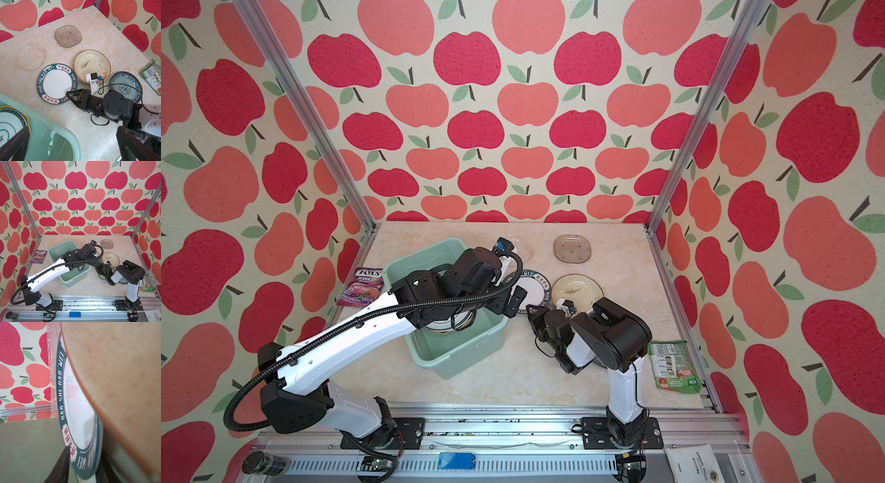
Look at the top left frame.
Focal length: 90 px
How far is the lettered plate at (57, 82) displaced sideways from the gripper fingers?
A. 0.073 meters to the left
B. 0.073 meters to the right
A. 0.073 meters to the left
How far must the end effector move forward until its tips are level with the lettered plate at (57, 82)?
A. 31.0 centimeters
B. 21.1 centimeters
A. 31.0 centimeters
